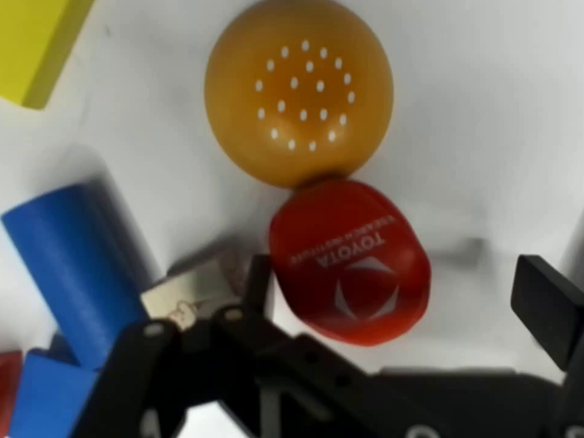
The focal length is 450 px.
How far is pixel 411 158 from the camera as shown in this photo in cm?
17.9

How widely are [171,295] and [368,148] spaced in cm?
8.7

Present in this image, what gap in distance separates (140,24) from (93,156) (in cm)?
5.1

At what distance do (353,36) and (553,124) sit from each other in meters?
0.093

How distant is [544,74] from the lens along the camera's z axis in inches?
6.90

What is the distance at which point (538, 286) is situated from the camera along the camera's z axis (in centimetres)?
14.0

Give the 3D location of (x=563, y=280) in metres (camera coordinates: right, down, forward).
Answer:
(0.082, 0.019, 0.131)

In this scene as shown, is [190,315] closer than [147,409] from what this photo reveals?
No

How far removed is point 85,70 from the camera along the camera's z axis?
167mm

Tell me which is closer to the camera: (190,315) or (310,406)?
(310,406)

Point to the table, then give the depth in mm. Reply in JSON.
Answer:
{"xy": [494, 122], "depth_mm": 178}

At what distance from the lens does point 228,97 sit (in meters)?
0.152

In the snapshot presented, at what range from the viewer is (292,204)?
0.153m

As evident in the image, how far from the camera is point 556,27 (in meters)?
0.172

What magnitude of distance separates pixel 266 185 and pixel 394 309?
69mm

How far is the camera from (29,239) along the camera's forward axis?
14.7cm

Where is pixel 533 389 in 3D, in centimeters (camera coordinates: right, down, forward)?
(4.9, 3.5, 8.9)

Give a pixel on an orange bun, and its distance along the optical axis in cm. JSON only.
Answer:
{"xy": [298, 92], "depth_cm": 14.8}

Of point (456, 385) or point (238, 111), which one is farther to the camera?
point (238, 111)

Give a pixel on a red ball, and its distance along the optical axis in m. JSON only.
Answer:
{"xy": [350, 261], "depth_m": 0.142}
